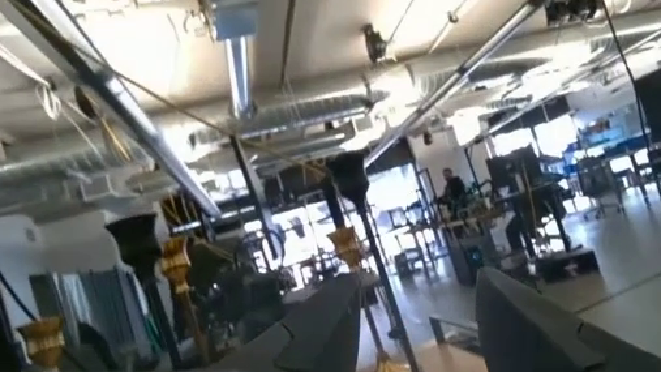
If the gripper were to line up with the gold holder at 42,334, would it shift left or right?
left
Report the distance the gold holder at 42,334 lies ahead of the fingertips along the gripper's heading. (in millimeters)
189
What's the end-effector-frame vertical offset between the gripper's line and the gold holder at 42,334, in millimeters? Count up as positive.
-156
